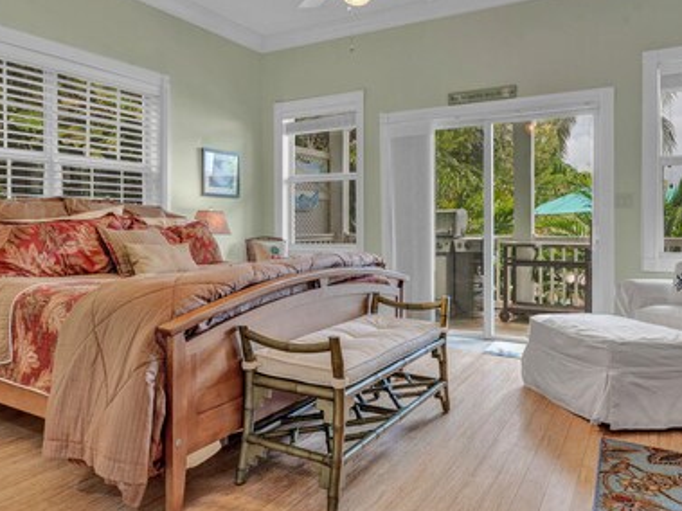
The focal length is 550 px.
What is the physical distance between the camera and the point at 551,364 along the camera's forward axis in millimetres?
3276

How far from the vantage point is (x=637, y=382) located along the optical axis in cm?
286

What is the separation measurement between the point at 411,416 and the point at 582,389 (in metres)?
0.92

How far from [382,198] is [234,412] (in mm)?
3302

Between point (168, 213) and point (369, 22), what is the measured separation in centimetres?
260

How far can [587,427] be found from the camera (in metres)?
2.92

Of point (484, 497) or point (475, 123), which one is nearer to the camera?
point (484, 497)

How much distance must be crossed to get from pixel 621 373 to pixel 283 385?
1.80m

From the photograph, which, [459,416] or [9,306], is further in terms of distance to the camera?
[459,416]

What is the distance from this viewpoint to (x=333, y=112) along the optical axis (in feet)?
17.7

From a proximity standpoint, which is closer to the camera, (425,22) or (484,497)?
(484,497)

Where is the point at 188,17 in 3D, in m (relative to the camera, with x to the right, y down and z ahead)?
(-1.39, -2.16, 4.75)

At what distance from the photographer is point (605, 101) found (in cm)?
421

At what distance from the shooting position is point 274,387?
83.7 inches

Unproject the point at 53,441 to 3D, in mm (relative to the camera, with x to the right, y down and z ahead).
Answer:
(-1048, 672, 1990)

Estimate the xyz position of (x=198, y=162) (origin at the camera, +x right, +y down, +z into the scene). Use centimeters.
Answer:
(-133, -87, 497)

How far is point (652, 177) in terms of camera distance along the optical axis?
161 inches

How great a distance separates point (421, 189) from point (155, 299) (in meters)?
3.51

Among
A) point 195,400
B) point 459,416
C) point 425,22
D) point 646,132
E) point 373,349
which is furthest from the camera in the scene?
point 425,22

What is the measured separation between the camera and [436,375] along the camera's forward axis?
3841 millimetres

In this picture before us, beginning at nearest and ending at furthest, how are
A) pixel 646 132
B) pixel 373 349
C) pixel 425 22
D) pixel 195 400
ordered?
pixel 195 400 → pixel 373 349 → pixel 646 132 → pixel 425 22

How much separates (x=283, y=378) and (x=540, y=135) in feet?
11.3

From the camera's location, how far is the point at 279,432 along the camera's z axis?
2.31 metres
